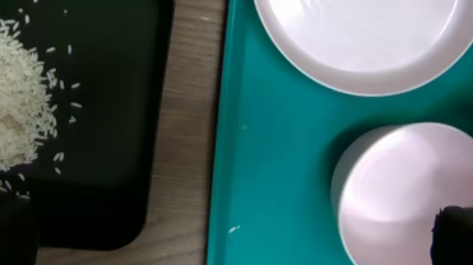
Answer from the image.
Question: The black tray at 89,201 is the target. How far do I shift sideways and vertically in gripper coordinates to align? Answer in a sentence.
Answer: The in-plane displacement from the gripper axis to the black tray at 89,201 amounts to 106 mm to the left and 140 mm down.

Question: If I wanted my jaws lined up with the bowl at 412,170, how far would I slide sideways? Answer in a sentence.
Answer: The arm's lateral step to align the jaws with the bowl at 412,170 is 140 mm to the right.

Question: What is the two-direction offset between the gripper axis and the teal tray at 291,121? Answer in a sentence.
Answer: In the gripper's own frame, pointing the fingers straight at the teal tray at 291,121 calls for a shift of 41 mm to the right and 97 mm down.

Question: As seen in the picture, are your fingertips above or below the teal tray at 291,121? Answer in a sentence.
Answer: In the picture, the fingertips are below the teal tray at 291,121.

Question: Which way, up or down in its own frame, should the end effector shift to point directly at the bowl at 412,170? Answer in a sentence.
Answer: To aim directly at the bowl at 412,170, the end effector must shift, in its own frame, down.

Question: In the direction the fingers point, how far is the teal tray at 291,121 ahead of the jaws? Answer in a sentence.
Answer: To be level with the teal tray at 291,121, the gripper must still advance 197 mm.

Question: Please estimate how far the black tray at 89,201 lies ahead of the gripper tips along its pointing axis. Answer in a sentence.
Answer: Ignoring sideways offset, the black tray at 89,201 is ahead of the fingertips along the gripper's pointing direction by 156 mm.

